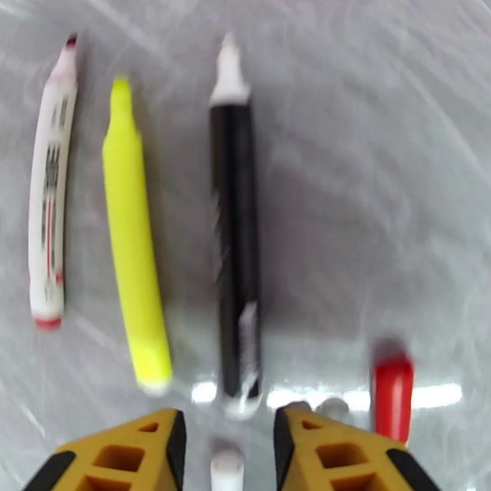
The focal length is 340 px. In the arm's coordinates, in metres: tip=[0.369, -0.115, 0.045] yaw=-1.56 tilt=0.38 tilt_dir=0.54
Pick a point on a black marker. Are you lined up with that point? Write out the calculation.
Black marker: at (236, 242)
Spot straight below the gripper: (252, 382)
Gap right in the image ≈ -0.006 m
Gap up in the image ≈ 0.049 m
Image right, in the arm's axes = (cos(yaw), sin(yaw)) = (cos(-1.56), sin(-1.56)) = (0.011, -1.000)
Image up, in the arm's axes = (-sin(yaw), cos(yaw)) = (1.000, 0.011)
Move = gap right × image right + gap up × image up = -0.006 × (0.011, -1.000) + 0.049 × (1.000, 0.011) = (0.049, 0.007) m
New position = tip + move = (0.369, -0.115) + (0.049, 0.007) = (0.418, -0.108) m
Distance to move = √(0.049² + 0.007²) = 0.049 m
Lined up (within 0.02 m)? 0.049 ≥ 0.02, so no
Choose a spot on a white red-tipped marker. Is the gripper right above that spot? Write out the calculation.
White red-tipped marker: at (50, 194)
Spot straight below the gripper: (252, 382)
Gap right in the image ≈ -0.084 m
Gap up in the image ≈ 0.068 m
Image right, in the arm's axes = (cos(yaw), sin(yaw)) = (cos(-1.56), sin(-1.56)) = (0.011, -1.000)
Image up, in the arm's axes = (-sin(yaw), cos(yaw)) = (1.000, 0.011)
Move = gap right × image right + gap up × image up = -0.084 × (0.011, -1.000) + 0.068 × (1.000, 0.011) = (0.067, 0.085) m
New position = tip + move = (0.369, -0.115) + (0.067, 0.085) = (0.436, -0.030) m
Distance to move = √(0.067² + 0.085²) = 0.108 m
Lined up (within 0.02 m)? 0.108 ≥ 0.02, so no
